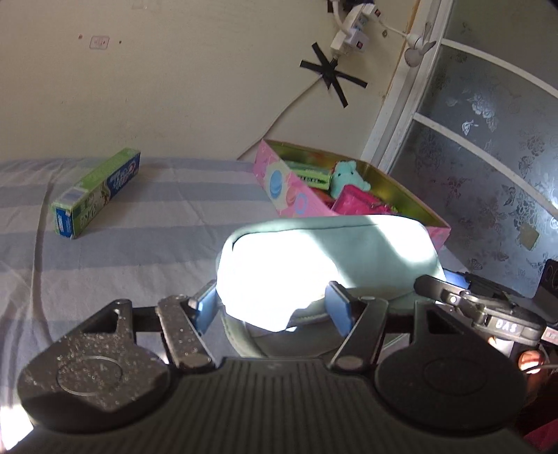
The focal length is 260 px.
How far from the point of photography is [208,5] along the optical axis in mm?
323

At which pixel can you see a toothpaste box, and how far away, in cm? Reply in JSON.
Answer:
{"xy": [96, 195], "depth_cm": 24.9}

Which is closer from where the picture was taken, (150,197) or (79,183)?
(79,183)

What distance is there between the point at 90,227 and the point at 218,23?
15.55 inches

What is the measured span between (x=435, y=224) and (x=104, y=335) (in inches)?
20.48

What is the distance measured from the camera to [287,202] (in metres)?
0.368

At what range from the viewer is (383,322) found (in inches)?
3.18

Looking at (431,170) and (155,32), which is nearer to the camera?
(155,32)

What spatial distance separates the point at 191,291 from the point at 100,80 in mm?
383

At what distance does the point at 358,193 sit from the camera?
384 mm

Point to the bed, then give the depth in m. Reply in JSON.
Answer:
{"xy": [140, 244], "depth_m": 0.250}

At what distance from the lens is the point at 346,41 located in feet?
1.420

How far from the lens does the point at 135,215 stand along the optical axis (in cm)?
28.5

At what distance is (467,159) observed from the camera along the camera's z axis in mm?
527

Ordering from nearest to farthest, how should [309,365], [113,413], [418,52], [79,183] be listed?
[113,413]
[309,365]
[79,183]
[418,52]

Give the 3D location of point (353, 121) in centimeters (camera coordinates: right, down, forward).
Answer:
(22.4, -28.9, 65.8)

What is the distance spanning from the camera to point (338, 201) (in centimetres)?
40.5

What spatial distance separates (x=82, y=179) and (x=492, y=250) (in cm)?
82.9

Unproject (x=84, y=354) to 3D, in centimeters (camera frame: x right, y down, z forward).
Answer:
(-5.3, 3.6, 5.3)
